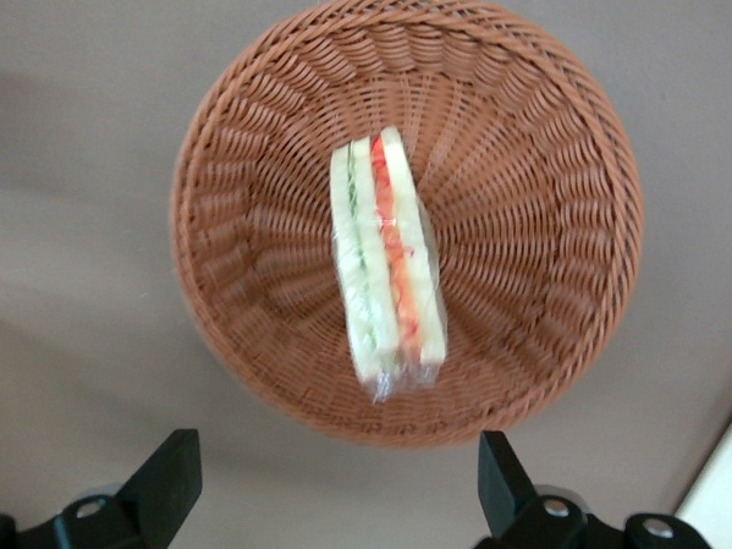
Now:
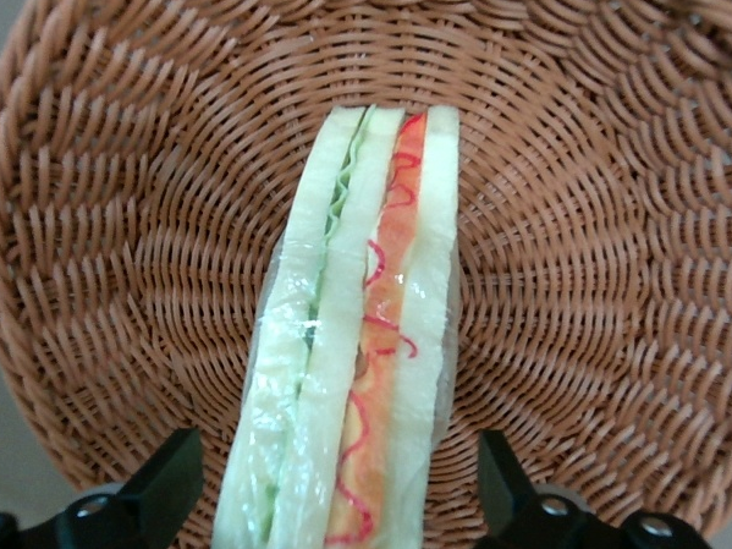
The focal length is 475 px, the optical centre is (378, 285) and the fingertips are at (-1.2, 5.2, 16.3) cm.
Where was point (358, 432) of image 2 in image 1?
[398, 294]
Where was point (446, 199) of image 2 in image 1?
[404, 176]
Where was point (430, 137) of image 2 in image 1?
[386, 146]
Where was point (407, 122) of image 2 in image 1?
[373, 143]
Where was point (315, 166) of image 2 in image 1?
[336, 185]
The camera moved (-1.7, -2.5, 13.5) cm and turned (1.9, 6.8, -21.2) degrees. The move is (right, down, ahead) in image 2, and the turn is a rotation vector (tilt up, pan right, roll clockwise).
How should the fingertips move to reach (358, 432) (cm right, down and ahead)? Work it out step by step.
Same point in image 1: (398, 294)
Lens distortion: small
Corrected for the turn = (398, 294) rotated by (-1.9, -6.8, 21.2) degrees = (335, 306)
Parallax in y = 306 − 432 = -126 px
Pixels from centre = 306 − 285 = 21 px
Depth = (focal length × move down − pixels from centre × move ahead) / parallax = (475 × (-2.5) − 21 × 13.5) / (-126) = (-1187.5 − 283.5) / (-126) = -1471 / (-126) = 11.7 cm
Right of the camera = (x − centre x) × depth / focal length = (358 − 378) × 11.7 / 475 = -0.5 cm
Down from the camera = (y − centre y) × depth / focal length = (432 − 285) × 11.7 / 475 = 3.6 cm
Offset = (right, down, depth) − fingertips = (-0.5, 3.6, 11.7) − (-1.2, 5.2, 16.3) = (0.7, -1.6, -4.6) cm
Would closing now pinch that exact spot? no
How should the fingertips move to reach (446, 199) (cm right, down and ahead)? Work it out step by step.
Same point in image 1: (404, 176)
Lens distortion: small
Corrected for the turn = (404, 176) rotated by (-1.9, -6.8, 21.2) degrees = (383, 199)
Parallax in x = 383 − 446 = -63 px
Pixels from centre = 383 − 378 = 5 px
Depth = (focal length × move right − pixels from centre × move ahead) / parallax = (475 × (-1.7) − 5 × 13.5) / (-63) = (-807.5 − 67.5) / (-63) = -875 / (-63) = 13.9 cm
Right of the camera = (x − centre x) × depth / focal length = (446 − 378) × 13.9 / 475 = 2.0 cm
Down from the camera = (y − centre y) × depth / focal length = (199 − 285) × 13.9 / 475 = -2.5 cm
Offset = (right, down, depth) − fingertips = (2.0, -2.5, 13.9) − (-1.2, 5.2, 16.3) = (3.2, -7.7, -2.4) cm
Would closing now pinch that exact spot? no
